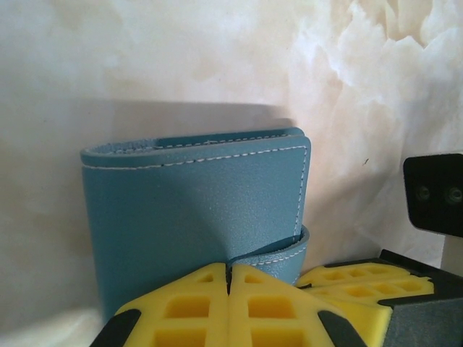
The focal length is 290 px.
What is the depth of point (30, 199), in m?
0.07
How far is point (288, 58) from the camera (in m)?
0.10
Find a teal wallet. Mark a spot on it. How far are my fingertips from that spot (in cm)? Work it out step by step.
Where the fingertips would meet: at (229, 279), depth ≈ 9.4 cm
Teal wallet: at (177, 205), depth ≈ 7.9 cm
Forward = object depth - fingertip depth = 7.9 - 9.4 = -1.5 cm
Right of the fingertips ≈ -1.4 cm
Down from the fingertips ≈ -2.6 cm
Straight-line distance = √(forward² + right² + down²) = √((-1.5)² + (-1.4)² + (-2.6)²) = 3.3 cm
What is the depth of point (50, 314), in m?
0.09
